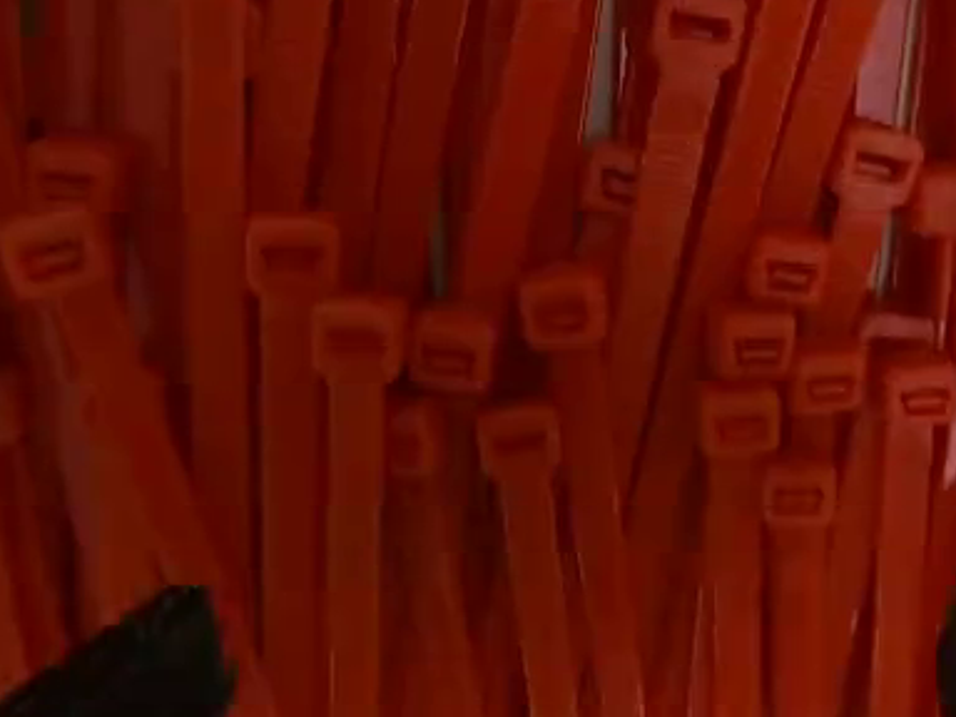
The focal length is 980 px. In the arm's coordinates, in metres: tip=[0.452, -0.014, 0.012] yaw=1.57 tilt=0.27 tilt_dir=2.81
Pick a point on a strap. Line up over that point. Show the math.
Strap: at (521, 451)
Going straight down, the gripper lands at: (568, 530)
Gap right in the image ≈ -0.005 m
Gap up in the image ≈ 0.010 m
Image right, in the arm's axes = (cos(yaw), sin(yaw)) = (cos(1.57), sin(1.57)) = (0.001, 1.000)
Image up, in the arm's axes = (-sin(yaw), cos(yaw)) = (-1.000, 0.001)
Move = gap right × image right + gap up × image up = -0.005 × (0.001, 1.000) + 0.010 × (-1.000, 0.001) = (-0.010, -0.005) m
Goal = tip + move = (0.452, -0.014) + (-0.010, -0.005) = (0.442, -0.019) m
Length of the move = √((-0.010)² + (-0.005)²) = 0.011 m
Lined up before the move (within 0.02 m)? 0.011 < 0.02, so yes
